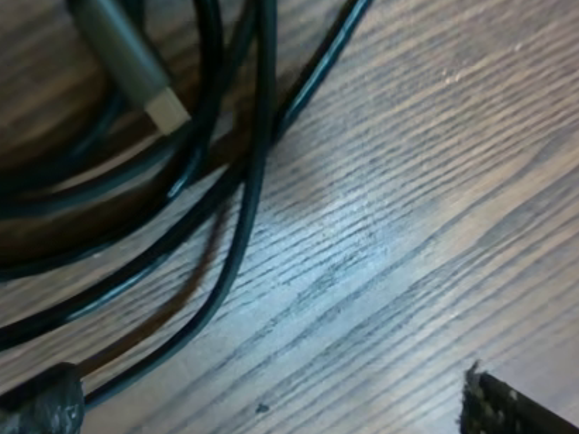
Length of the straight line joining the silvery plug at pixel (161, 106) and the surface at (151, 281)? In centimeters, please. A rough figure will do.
5
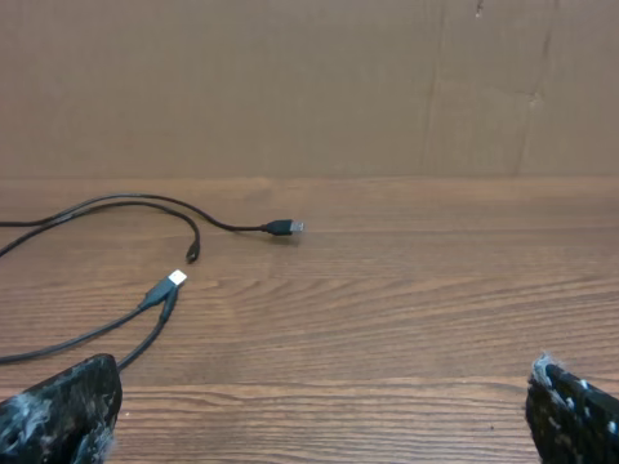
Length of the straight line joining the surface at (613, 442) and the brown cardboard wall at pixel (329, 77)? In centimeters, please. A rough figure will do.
55
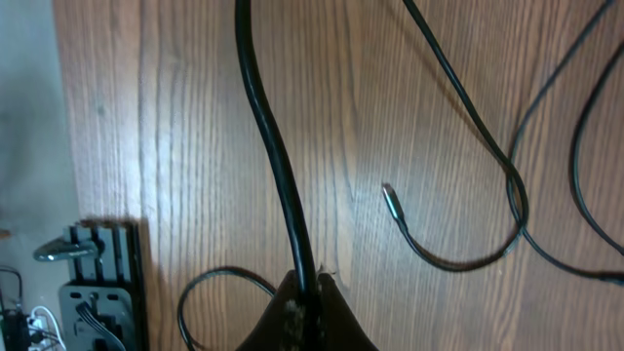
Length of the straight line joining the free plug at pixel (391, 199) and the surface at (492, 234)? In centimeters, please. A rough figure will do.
10
